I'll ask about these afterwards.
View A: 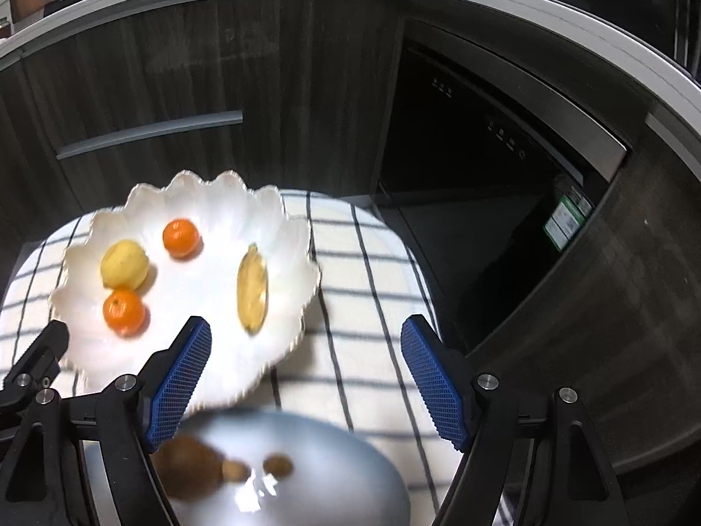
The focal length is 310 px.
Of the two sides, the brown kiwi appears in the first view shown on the left.
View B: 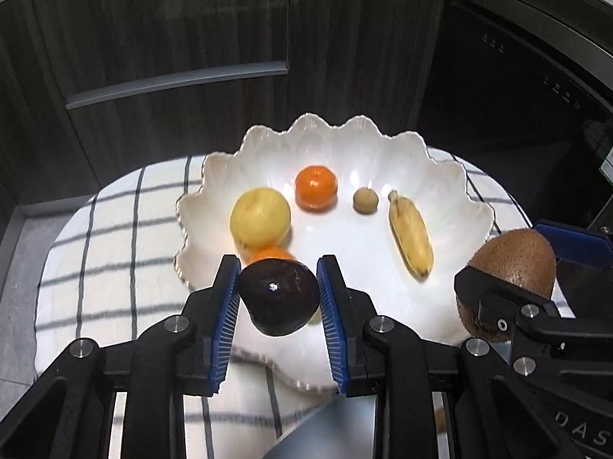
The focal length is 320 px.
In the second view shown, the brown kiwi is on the right.
